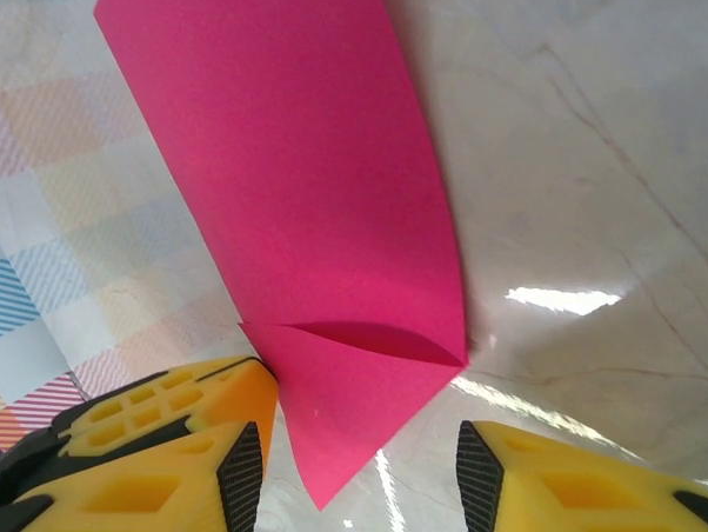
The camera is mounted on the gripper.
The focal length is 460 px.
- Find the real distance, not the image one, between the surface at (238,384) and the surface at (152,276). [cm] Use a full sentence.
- The direct distance between the surface at (238,384) and the surface at (152,276) works out to 8.9 cm.
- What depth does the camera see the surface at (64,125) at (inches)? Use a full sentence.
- The surface at (64,125) has a depth from the camera of 7.8 in.
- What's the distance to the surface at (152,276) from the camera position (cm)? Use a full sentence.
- From the lens, the surface at (152,276) is about 21.1 cm away.
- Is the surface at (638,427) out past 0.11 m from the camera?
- no
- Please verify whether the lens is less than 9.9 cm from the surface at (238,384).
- no
